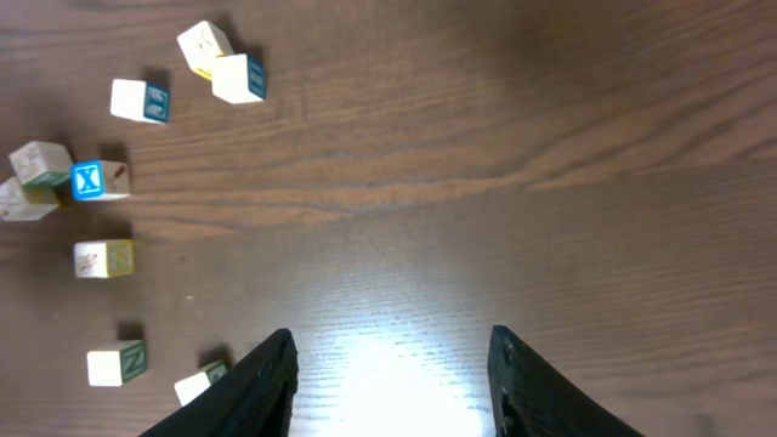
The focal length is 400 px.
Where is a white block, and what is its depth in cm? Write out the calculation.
Pixel: (203, 41)
Endpoints: (186, 60), (227, 39)
Size in the image = sqrt((227 - 186)^2 + (60 - 39)^2) = 46 px
Physical size ≈ 3.7 cm
Depth = focal length * physical size / size in the image = 400 * 3.7 / 46 = 32.2 cm
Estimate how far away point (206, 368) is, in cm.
33.0
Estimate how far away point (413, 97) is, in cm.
31.4
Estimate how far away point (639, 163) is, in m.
0.289
